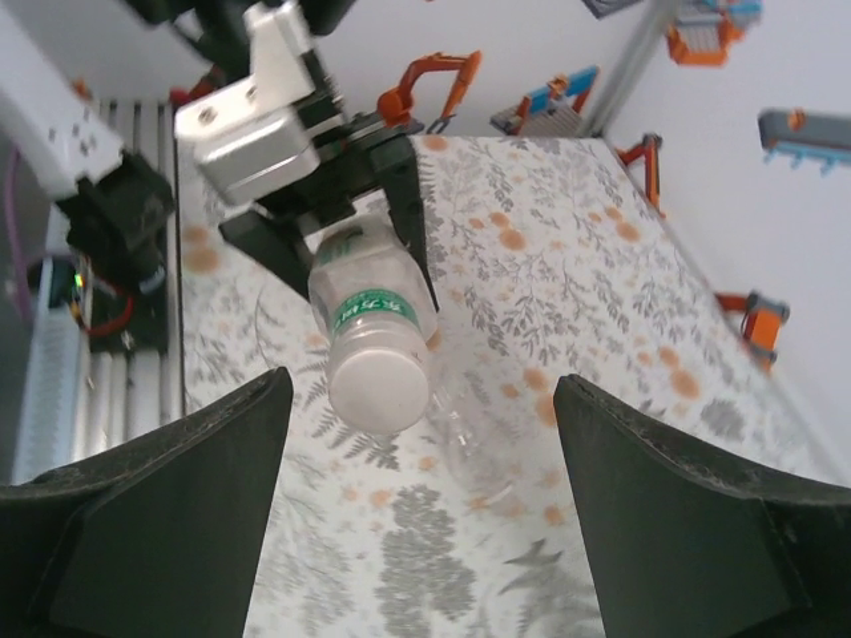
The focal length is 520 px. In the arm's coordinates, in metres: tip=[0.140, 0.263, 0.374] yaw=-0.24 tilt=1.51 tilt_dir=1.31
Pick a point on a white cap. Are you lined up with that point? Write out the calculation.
White cap: pixel (379, 383)
Where the gripper would land, going straight down: (327, 595)
Gap right in the image ≈ -0.008 m (measured in the arm's xy plane; from this camera angle, the point appears right of the landing spot)
Gap up in the image ≈ 0.020 m
Image right, in the arm's axes = (cos(yaw), sin(yaw)) = (cos(-0.24), sin(-0.24)) = (0.971, -0.238)
Image up, in the arm's axes = (-sin(yaw), cos(yaw)) = (0.238, 0.971)
Move = gap right * image right + gap up * image up = -0.008 * (0.971, -0.238) + 0.020 * (0.238, 0.971) = (-0.003, 0.021) m
Goal = tip + move = (0.140, 0.263) + (-0.003, 0.021) = (0.137, 0.284) m
Distance to move = sqrt((-0.003)^2 + 0.021^2) = 0.021 m
Lined up (within 0.02 m)? 0.021 >= 0.02, so no
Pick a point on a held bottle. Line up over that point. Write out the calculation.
Held bottle: pixel (368, 287)
Where the gripper would land, going straight down: (327, 595)
Gap right in the image ≈ -0.013 m (measured in the arm's xy plane; from this camera angle, the point appears right of the landing spot)
Gap up in the image ≈ 0.083 m
Image right, in the arm's axes = (cos(yaw), sin(yaw)) = (cos(-0.24), sin(-0.24)) = (0.971, -0.238)
Image up, in the arm's axes = (-sin(yaw), cos(yaw)) = (0.238, 0.971)
Move = gap right * image right + gap up * image up = -0.013 * (0.971, -0.238) + 0.083 * (0.238, 0.971) = (0.007, 0.084) m
Goal = tip + move = (0.140, 0.263) + (0.007, 0.084) = (0.147, 0.347) m
Distance to move = sqrt(0.007^2 + 0.084^2) = 0.084 m
Lined up to begin with (within 0.02 m)? 0.084 >= 0.02, so no
